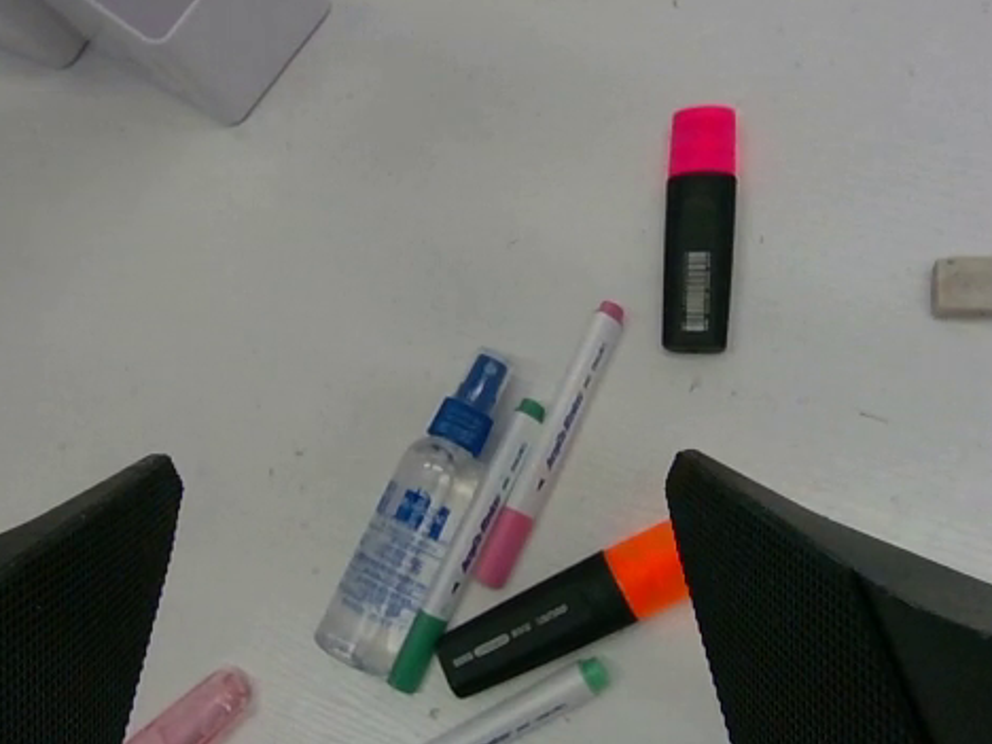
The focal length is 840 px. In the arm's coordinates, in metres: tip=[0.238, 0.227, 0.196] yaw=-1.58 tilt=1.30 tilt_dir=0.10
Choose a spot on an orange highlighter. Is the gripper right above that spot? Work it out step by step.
Orange highlighter: pixel (562, 611)
Going straight down, the gripper lands at: (596, 582)
Offset right in the image ≈ -0.013 m
Offset up in the image ≈ -0.009 m
Image right, in the arm's axes = (cos(yaw), sin(yaw)) = (cos(-1.58), sin(-1.58)) = (-0.009, -1.000)
Image up, in the arm's axes = (-sin(yaw), cos(yaw)) = (1.000, -0.009)
Move = offset right × image right + offset up × image up = -0.013 × (-0.009, -1.000) + (-0.009) × (1.000, -0.009) = (-0.009, 0.013) m
New position = tip + move = (0.238, 0.227) + (-0.009, 0.013) = (0.229, 0.240) m
Distance to move = √((-0.009)² + 0.013²) = 0.016 m
Lined up (within 0.02 m)? 0.016 < 0.02, so yes
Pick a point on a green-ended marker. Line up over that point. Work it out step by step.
Green-ended marker: pixel (467, 547)
Going straight down, the gripper lands at: (596, 582)
Offset right in the image ≈ -0.049 m
Offset up in the image ≈ 0.017 m
Image right, in the arm's axes = (cos(yaw), sin(yaw)) = (cos(-1.58), sin(-1.58)) = (-0.009, -1.000)
Image up, in the arm's axes = (-sin(yaw), cos(yaw)) = (1.000, -0.009)
Move = offset right × image right + offset up × image up = -0.049 × (-0.009, -1.000) + 0.017 × (1.000, -0.009) = (0.017, 0.049) m
New position = tip + move = (0.238, 0.227) + (0.017, 0.049) = (0.255, 0.276) m
Distance to move = √(0.017² + 0.049²) = 0.052 m
Lined up to begin with (within 0.02 m)? 0.052 ≥ 0.02, so no
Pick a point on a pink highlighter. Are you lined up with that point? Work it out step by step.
Pink highlighter: pixel (700, 227)
Going straight down, the gripper lands at: (596, 582)
Offset right in the image ≈ 0.052 m
Offset up in the image ≈ 0.133 m
Image right, in the arm's axes = (cos(yaw), sin(yaw)) = (cos(-1.58), sin(-1.58)) = (-0.009, -1.000)
Image up, in the arm's axes = (-sin(yaw), cos(yaw)) = (1.000, -0.009)
Move = offset right × image right + offset up × image up = 0.052 × (-0.009, -1.000) + 0.133 × (1.000, -0.009) = (0.133, -0.053) m
New position = tip + move = (0.238, 0.227) + (0.133, -0.053) = (0.371, 0.174) m
Distance to move = √(0.133² + (-0.053)²) = 0.143 m
Lined up (within 0.02 m)? 0.143 ≥ 0.02, so no
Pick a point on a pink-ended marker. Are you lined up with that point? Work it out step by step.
Pink-ended marker: pixel (545, 448)
Going straight down, the gripper lands at: (596, 582)
Offset right in the image ≈ -0.016 m
Offset up in the image ≈ 0.052 m
Image right, in the arm's axes = (cos(yaw), sin(yaw)) = (cos(-1.58), sin(-1.58)) = (-0.009, -1.000)
Image up, in the arm's axes = (-sin(yaw), cos(yaw)) = (1.000, -0.009)
Move = offset right × image right + offset up × image up = -0.016 × (-0.009, -1.000) + 0.052 × (1.000, -0.009) = (0.052, 0.016) m
New position = tip + move = (0.238, 0.227) + (0.052, 0.016) = (0.290, 0.243) m
Distance to move = √(0.052² + 0.016²) = 0.054 m
Lined up (within 0.02 m)? 0.054 ≥ 0.02, so no
